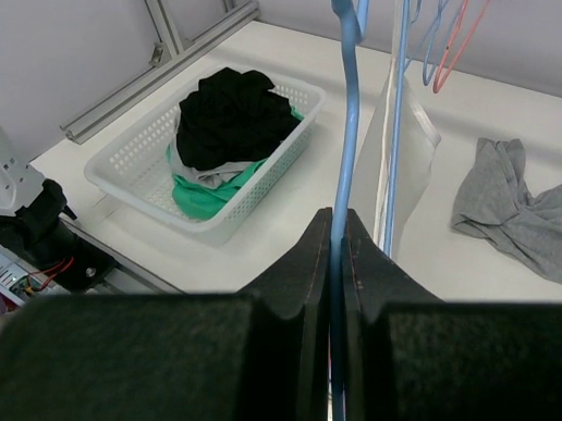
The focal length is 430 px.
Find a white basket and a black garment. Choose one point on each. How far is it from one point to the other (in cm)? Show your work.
White basket: pixel (129, 170), depth ≈ 70.5 cm
Black garment: pixel (235, 121), depth ≈ 66.9 cm
Offset across the image ≈ 20.3 cm
Depth offset = 70.5 - 66.9 = 3.6 cm
Straight-line distance = sqrt(offset across the image^2 + depth offset^2) = sqrt(20.3^2 + 3.6^2) = 20.6 cm
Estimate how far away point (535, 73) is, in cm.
90.4
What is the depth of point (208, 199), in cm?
67.7
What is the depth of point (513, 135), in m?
0.80
